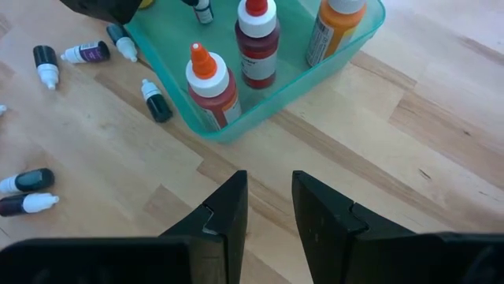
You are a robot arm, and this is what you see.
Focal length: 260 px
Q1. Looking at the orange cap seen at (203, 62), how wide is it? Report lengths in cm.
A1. ~1.3 cm

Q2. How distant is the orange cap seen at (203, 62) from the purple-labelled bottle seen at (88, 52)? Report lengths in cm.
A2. ~18.7 cm

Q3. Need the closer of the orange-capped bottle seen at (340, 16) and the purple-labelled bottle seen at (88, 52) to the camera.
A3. The orange-capped bottle

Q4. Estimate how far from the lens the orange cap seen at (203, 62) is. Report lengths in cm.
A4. ~15.5 cm

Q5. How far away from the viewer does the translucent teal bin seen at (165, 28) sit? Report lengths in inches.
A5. ~11.4 in

